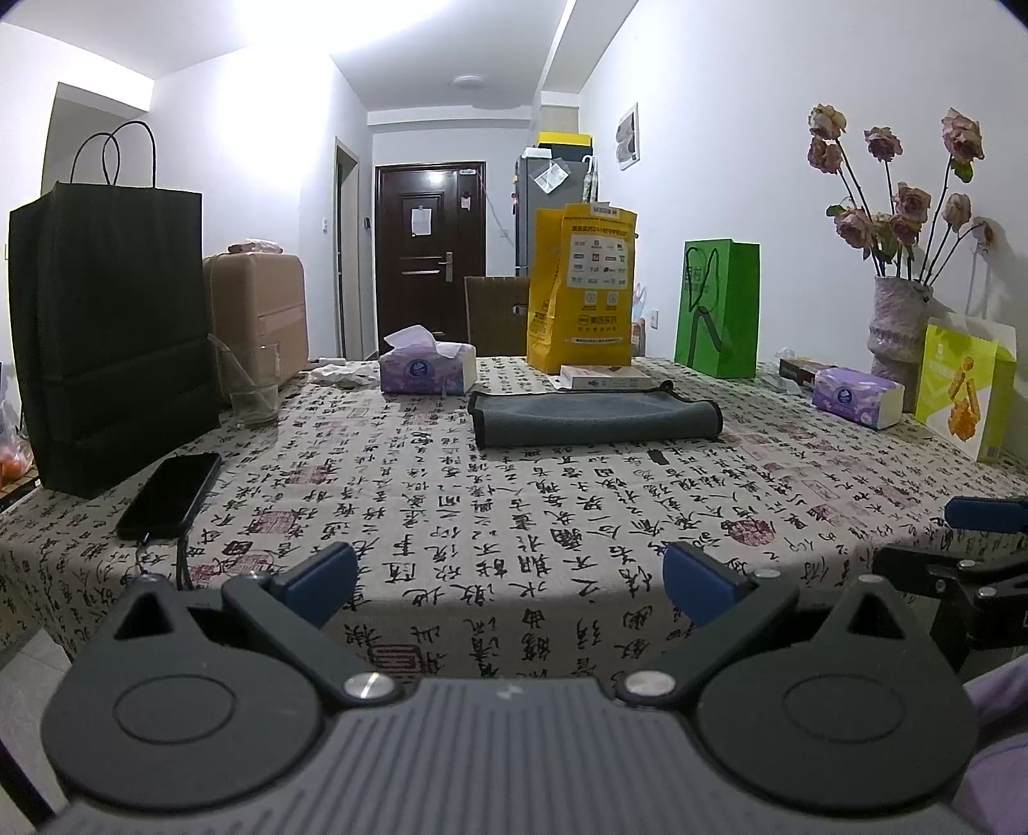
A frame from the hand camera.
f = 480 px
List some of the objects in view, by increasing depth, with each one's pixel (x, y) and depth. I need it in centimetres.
black smartphone: [166, 506], 33.2 cm
gray folded cloth: [583, 417], 55.6 cm
purple tissue pack: [864, 399], 56.6 cm
clear glass cup: [250, 377], 57.5 cm
beige suitcase: [254, 298], 59.5 cm
flower vase: [898, 324], 61.7 cm
purple tissue pack: [417, 363], 69.6 cm
white flat box: [573, 377], 72.9 cm
yellow shopping bag: [581, 287], 79.1 cm
green paper bag: [717, 328], 83.9 cm
brown wooden door: [430, 225], 463.2 cm

